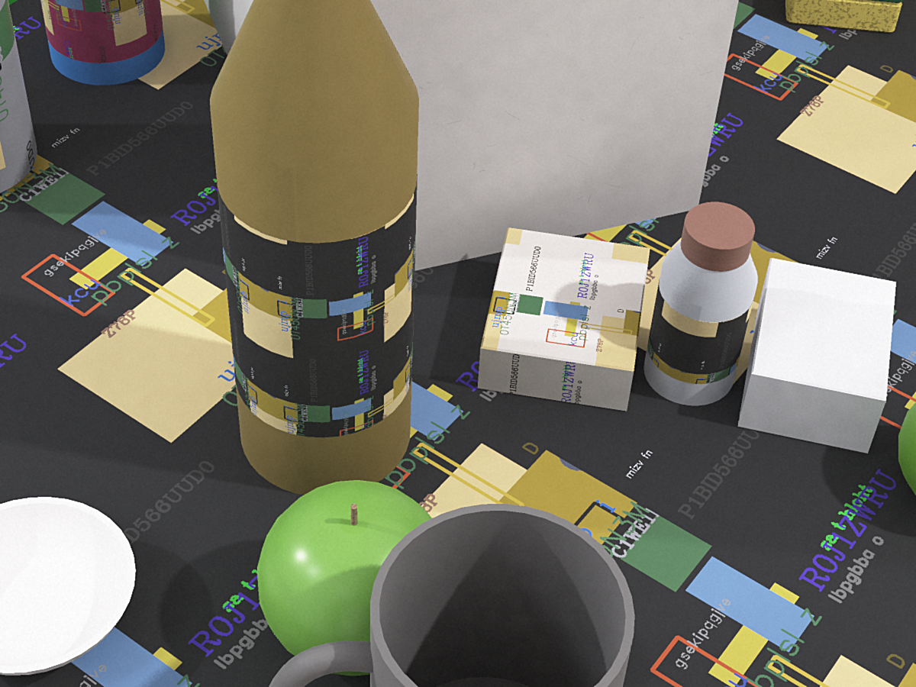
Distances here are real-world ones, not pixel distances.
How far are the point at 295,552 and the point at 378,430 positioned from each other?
93 millimetres

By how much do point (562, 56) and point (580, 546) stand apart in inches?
10.49

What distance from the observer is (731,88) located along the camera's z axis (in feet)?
2.971

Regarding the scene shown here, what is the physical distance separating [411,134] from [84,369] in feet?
0.785

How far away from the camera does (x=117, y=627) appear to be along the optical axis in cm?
64.7

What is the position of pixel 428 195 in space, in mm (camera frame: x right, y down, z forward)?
(-14, -70, 762)

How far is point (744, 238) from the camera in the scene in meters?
0.683

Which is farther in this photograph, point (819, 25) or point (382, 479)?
point (819, 25)

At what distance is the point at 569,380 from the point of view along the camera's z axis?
2.388ft

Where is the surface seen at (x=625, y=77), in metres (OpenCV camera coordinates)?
(0.078, -0.124, 0.752)

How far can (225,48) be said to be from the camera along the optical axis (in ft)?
2.983

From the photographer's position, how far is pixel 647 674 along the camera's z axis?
2.106ft

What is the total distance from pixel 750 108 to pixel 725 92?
0.019 metres

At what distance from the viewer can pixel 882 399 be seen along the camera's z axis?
0.699 meters

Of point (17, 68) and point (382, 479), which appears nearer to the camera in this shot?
point (382, 479)

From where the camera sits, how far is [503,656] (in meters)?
0.621
